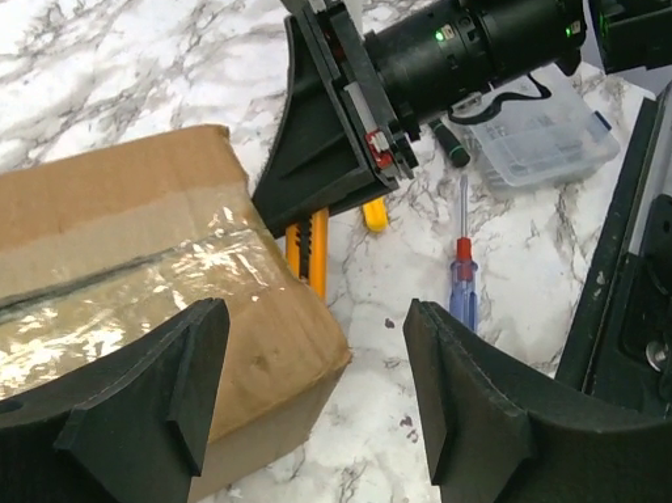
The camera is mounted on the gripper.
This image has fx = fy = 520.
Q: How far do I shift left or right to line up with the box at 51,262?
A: 9.6 cm left
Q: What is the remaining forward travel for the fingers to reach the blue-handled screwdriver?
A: 16.0 cm
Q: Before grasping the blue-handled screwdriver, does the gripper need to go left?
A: no
